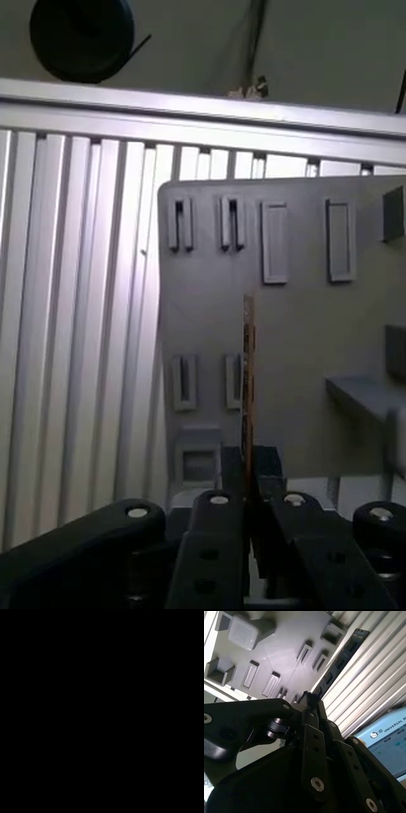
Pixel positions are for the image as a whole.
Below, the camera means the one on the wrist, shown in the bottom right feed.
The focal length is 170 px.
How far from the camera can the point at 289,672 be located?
342 millimetres

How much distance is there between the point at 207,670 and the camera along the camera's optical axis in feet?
0.999

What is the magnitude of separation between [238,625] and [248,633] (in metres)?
0.012

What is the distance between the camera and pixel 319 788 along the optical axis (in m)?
0.063

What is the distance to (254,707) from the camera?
0.308ft

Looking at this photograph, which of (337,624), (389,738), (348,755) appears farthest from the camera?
(389,738)

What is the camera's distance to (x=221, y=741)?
66mm

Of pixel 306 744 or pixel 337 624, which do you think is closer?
pixel 306 744

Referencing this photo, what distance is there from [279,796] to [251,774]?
13 millimetres

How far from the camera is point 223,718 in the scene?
76mm

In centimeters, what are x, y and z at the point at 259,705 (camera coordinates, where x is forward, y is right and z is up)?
(9.8, -2.7, 0.4)

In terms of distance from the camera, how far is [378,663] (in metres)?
0.338

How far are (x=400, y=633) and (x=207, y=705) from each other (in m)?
0.353

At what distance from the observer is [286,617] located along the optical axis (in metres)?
0.292

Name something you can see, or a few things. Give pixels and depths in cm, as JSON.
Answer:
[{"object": "memory stick", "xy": [341, 659], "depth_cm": 14.4}]

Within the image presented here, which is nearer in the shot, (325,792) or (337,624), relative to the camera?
(325,792)

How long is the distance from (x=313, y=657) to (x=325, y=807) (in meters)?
0.299

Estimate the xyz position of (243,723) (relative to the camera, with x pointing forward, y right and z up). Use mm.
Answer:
(80, -29, -6)
